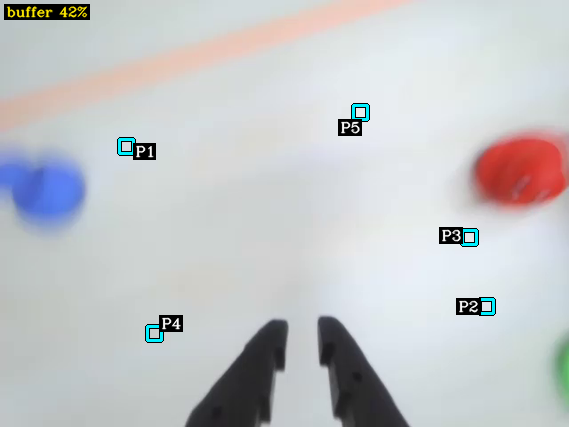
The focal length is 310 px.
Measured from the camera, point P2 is 22.6 cm away.
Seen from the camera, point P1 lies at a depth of 30.1 cm.
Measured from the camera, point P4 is 24.2 cm away.
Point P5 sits 27.5 cm from the camera.
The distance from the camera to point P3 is 24.5 cm.
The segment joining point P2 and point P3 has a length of 5.3 cm.
